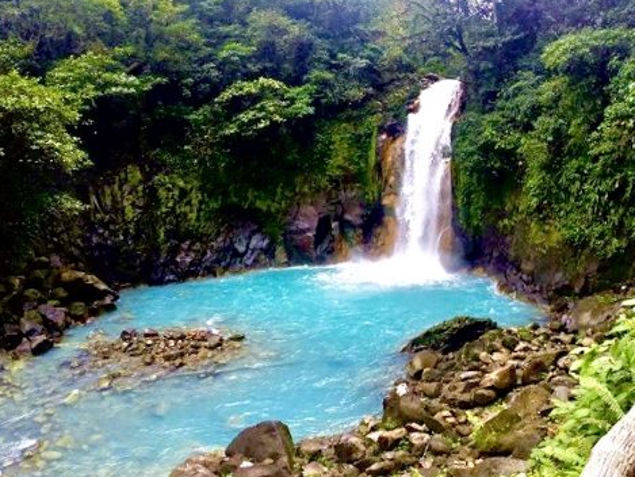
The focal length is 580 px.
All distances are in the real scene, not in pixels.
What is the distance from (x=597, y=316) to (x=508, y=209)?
5.07m

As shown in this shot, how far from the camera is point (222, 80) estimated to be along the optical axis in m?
20.5

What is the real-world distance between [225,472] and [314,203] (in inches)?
519

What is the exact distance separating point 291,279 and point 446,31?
9774mm

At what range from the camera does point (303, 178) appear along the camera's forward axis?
1988 cm

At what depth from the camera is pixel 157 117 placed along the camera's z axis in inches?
784

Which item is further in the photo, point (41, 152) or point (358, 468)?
point (41, 152)

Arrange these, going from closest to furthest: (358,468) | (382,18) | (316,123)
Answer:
(358,468), (316,123), (382,18)

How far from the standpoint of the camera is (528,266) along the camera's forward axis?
13711mm

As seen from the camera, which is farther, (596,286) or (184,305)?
(184,305)

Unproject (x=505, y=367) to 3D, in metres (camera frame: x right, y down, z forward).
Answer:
(2.87, 1.97, 8.67)

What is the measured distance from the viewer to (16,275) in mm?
14418

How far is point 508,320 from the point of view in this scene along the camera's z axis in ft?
40.0

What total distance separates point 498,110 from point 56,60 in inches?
546

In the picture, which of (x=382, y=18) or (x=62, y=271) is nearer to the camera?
(x=62, y=271)

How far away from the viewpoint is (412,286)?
51.4 feet

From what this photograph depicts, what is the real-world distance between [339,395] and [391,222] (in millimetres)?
9747

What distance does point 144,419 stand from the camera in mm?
9324

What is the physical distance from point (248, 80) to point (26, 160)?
9046mm

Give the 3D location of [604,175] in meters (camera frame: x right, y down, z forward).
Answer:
(5.96, -1.30, 11.63)

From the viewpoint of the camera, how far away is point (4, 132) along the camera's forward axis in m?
13.0

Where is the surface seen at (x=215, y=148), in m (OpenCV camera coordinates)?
(-3.39, -3.03, 19.79)

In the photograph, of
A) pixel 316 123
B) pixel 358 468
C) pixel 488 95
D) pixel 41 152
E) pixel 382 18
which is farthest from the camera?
pixel 382 18
